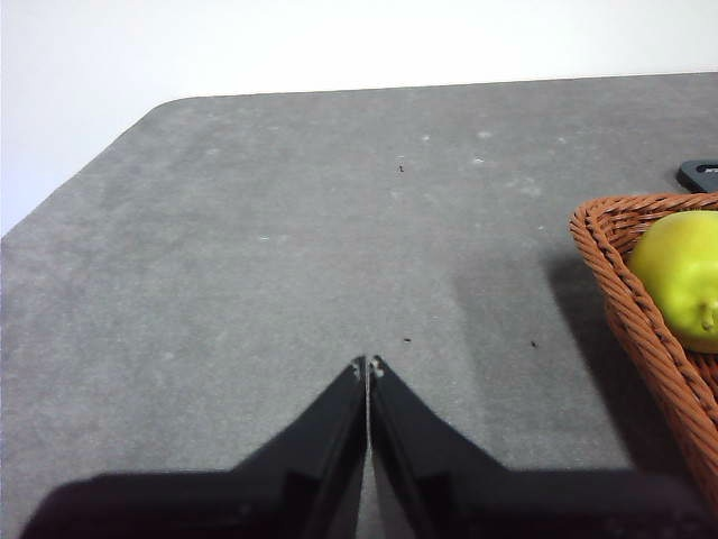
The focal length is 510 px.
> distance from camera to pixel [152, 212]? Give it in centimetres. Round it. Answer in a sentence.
The estimated depth of pixel [152, 212] from the camera is 45 centimetres.
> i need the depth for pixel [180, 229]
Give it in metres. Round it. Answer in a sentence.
Pixel [180, 229] appears at a camera distance of 0.43 metres.
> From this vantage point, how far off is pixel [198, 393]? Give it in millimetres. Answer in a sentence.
The depth of pixel [198, 393] is 279 millimetres.
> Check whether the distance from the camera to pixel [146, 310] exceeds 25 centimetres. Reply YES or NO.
YES.
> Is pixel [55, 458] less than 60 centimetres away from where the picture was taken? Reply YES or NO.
YES.
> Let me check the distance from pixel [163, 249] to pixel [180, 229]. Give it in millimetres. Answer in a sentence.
The distance of pixel [163, 249] from pixel [180, 229] is about 32 millimetres.
